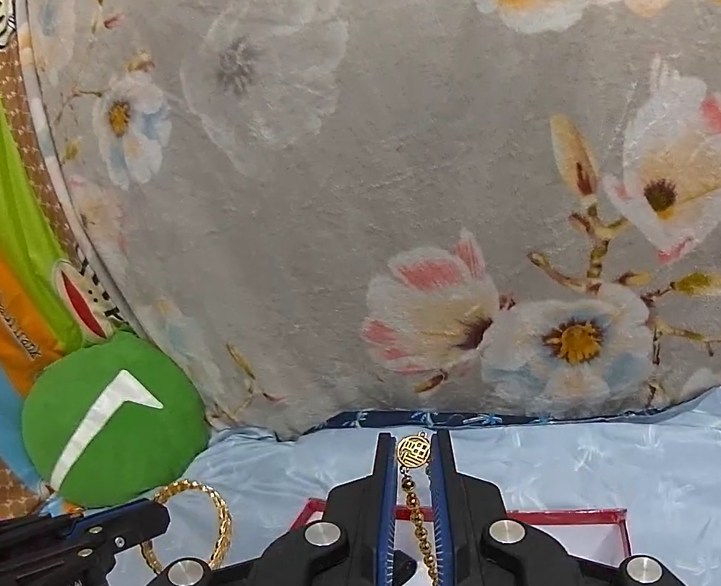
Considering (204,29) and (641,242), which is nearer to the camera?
(641,242)

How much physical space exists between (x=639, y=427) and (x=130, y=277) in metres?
0.785

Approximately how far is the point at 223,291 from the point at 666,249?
0.550 meters

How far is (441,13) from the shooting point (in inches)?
13.40

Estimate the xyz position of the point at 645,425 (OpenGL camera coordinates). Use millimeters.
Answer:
(347, -158, -446)

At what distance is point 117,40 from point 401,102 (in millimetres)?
408

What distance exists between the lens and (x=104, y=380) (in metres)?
0.688

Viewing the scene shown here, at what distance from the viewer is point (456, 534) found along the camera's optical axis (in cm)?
7.3

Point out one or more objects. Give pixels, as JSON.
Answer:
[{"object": "round pendant", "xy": [414, 450]}]

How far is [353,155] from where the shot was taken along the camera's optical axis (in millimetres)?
434

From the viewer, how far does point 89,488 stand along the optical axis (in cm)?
61.1

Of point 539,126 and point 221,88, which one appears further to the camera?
point 221,88

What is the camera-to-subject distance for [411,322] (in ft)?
1.718

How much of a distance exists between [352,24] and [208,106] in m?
0.194

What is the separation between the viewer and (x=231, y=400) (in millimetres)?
728

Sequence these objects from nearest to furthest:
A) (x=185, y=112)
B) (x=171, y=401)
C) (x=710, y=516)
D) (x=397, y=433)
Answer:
(x=710, y=516), (x=185, y=112), (x=397, y=433), (x=171, y=401)

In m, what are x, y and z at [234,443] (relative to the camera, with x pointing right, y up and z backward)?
(-0.221, -0.251, -0.707)

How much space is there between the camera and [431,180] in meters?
0.422
